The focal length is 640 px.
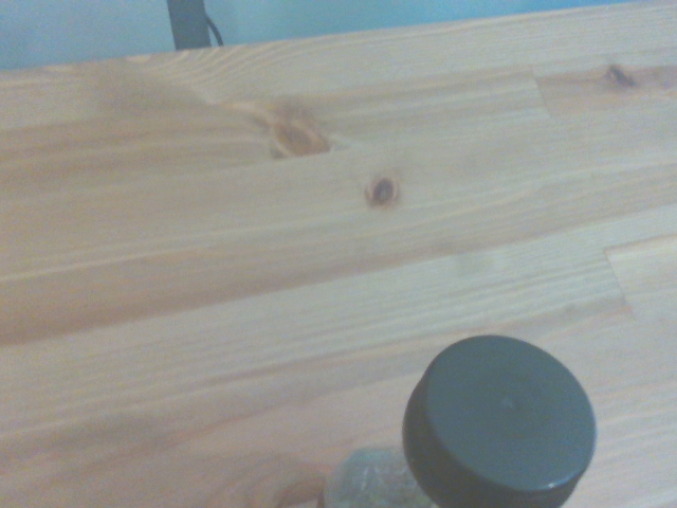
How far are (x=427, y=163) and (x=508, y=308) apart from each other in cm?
10.3

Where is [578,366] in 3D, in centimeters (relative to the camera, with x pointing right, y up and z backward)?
(13.5, -5.8, -35.8)

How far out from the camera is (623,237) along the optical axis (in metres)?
0.40

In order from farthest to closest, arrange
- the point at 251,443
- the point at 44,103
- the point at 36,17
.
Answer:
the point at 36,17 > the point at 44,103 > the point at 251,443

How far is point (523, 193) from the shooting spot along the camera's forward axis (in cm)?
40.2

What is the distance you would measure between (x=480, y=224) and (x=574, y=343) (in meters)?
0.09

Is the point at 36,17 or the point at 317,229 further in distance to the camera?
the point at 36,17

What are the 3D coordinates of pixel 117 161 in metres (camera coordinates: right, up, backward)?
(-0.126, 0.058, -0.374)

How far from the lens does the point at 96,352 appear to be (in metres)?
0.33

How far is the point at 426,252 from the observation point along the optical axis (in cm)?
37.6

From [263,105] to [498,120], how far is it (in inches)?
6.05

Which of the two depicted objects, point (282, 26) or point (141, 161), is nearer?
point (141, 161)

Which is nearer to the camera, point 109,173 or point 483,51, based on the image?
point 109,173

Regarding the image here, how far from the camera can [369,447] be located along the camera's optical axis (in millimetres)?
324

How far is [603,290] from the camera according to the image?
380 millimetres

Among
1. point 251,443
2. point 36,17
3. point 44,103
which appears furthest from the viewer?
point 36,17

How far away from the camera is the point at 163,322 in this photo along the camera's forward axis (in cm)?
33.8

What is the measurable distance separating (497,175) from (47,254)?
0.880ft

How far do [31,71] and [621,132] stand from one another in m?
0.38

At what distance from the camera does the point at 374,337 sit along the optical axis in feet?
1.15

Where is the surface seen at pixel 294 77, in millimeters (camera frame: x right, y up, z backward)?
(-26, 119, -417)

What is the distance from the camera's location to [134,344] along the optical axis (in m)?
0.33

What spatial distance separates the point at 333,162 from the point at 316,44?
93 millimetres
